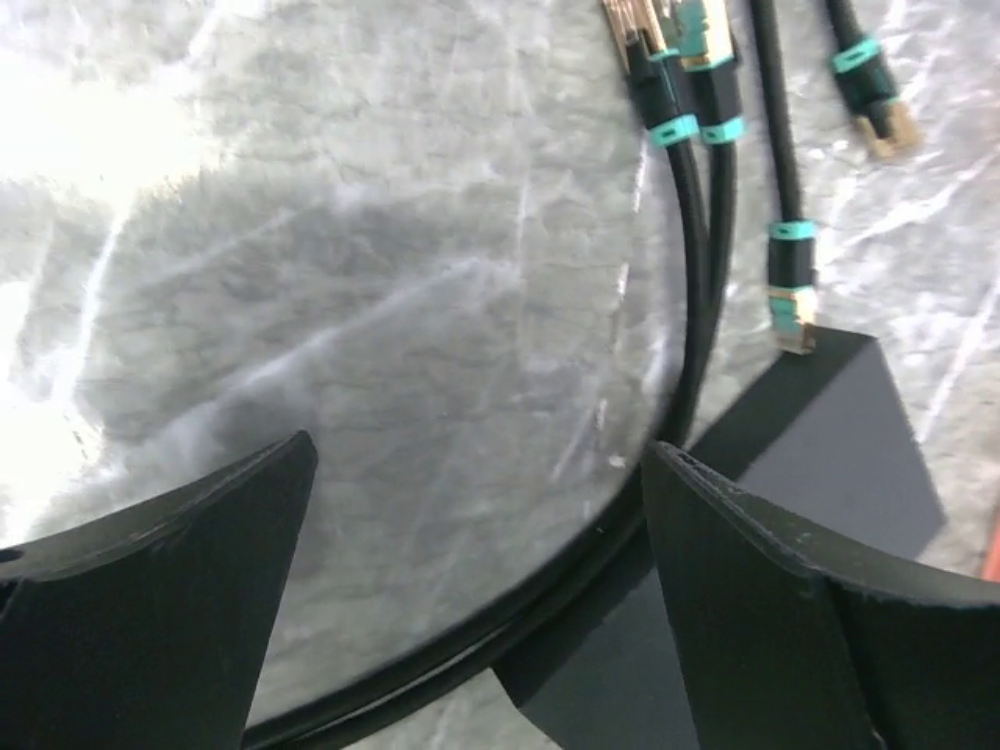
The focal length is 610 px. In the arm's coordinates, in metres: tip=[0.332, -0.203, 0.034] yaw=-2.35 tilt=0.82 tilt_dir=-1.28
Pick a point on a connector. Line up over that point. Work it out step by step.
Connector: pixel (863, 77)
Spot straight below the gripper: (442, 430)
Error right in the picture: about 0.134 m
Error up in the picture: about 0.105 m
Picture right, in the arm's axes = (cos(yaw), sin(yaw)) = (cos(-2.35), sin(-2.35)) = (-0.703, -0.711)
Picture up, in the arm's axes = (-sin(yaw), cos(yaw)) = (0.711, -0.703)
Move = error right * picture right + error up * picture up = 0.134 * (-0.703, -0.711) + 0.105 * (0.711, -0.703) = (-0.020, -0.169) m
Goal = tip + move = (0.332, -0.203) + (-0.020, -0.169) = (0.312, -0.372) m
Distance to move = sqrt((-0.020)^2 + (-0.169)^2) = 0.170 m
Lined up already (within 0.02 m)? 0.170 >= 0.02, so no
